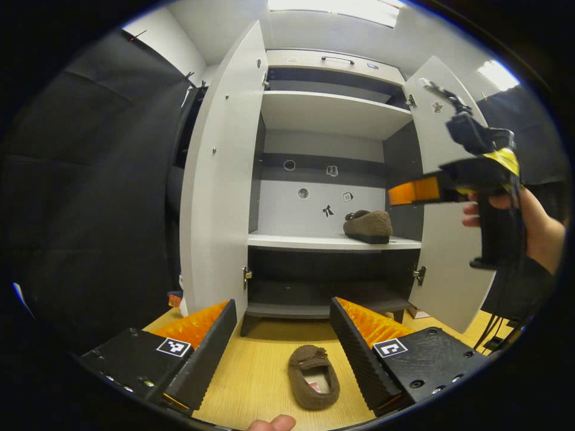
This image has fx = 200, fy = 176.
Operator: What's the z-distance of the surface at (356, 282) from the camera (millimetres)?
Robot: The camera is 629 mm from the surface at (356, 282).
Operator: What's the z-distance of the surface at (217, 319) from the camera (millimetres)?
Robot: The camera is 109 mm from the surface at (217, 319).
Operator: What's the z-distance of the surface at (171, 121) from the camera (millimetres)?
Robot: The camera is 802 mm from the surface at (171, 121).
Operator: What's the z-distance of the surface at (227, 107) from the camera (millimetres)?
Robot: The camera is 230 mm from the surface at (227, 107).
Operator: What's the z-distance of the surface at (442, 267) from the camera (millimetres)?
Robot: The camera is 330 mm from the surface at (442, 267).
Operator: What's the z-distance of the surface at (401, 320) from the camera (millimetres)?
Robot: The camera is 399 mm from the surface at (401, 320).
